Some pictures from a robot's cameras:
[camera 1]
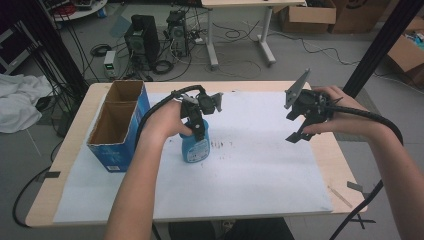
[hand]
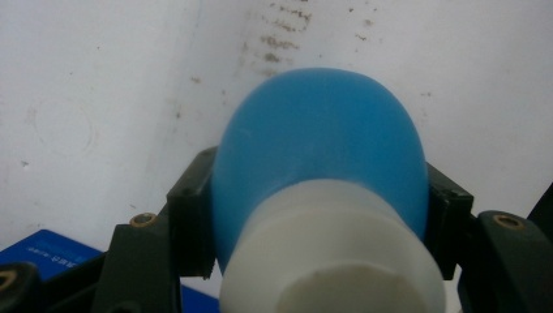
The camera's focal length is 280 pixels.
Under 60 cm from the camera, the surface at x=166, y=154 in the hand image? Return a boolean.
True
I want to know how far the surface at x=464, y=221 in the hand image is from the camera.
Maybe 7.4 cm.
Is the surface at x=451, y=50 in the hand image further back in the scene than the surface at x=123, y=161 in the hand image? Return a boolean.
False
